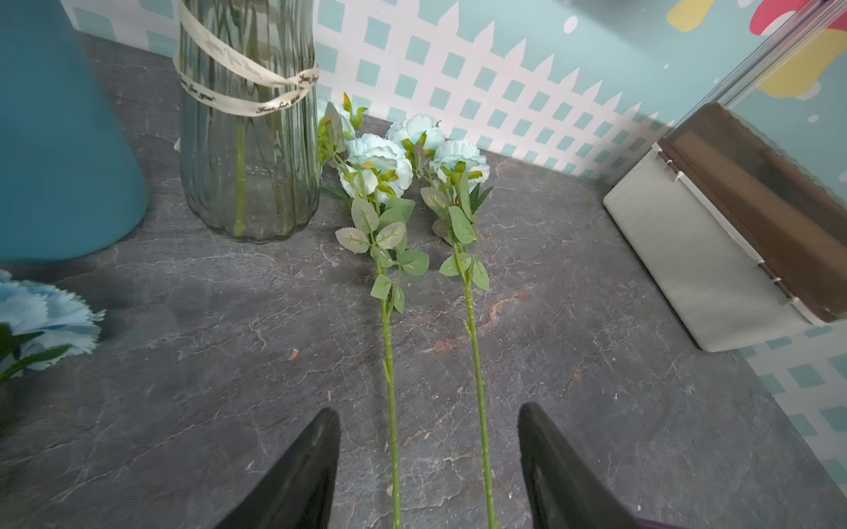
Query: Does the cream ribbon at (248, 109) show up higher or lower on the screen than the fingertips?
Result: Higher.
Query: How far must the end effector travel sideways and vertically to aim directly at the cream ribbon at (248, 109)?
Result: Left: 103 millimeters; up: 82 millimeters.
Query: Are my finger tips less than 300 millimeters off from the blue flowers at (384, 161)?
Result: Yes.
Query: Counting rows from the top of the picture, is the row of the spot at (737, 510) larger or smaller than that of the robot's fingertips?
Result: Larger.
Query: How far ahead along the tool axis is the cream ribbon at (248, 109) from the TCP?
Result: Around 125 millimeters.
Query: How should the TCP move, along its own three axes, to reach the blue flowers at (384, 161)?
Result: Left: 44 millimeters; up: 33 millimeters; forward: 249 millimeters.
